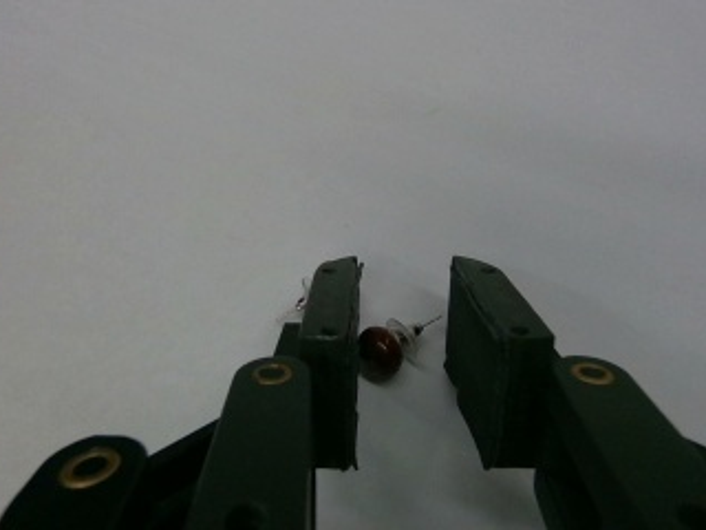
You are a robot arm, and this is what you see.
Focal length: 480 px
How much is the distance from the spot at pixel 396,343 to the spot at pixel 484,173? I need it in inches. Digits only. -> 2.4
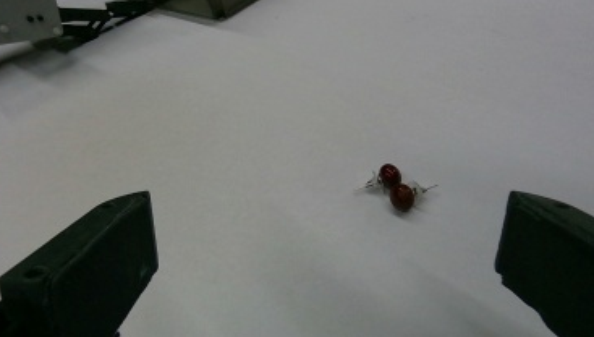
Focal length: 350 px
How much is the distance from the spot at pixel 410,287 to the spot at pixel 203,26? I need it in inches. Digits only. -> 11.8
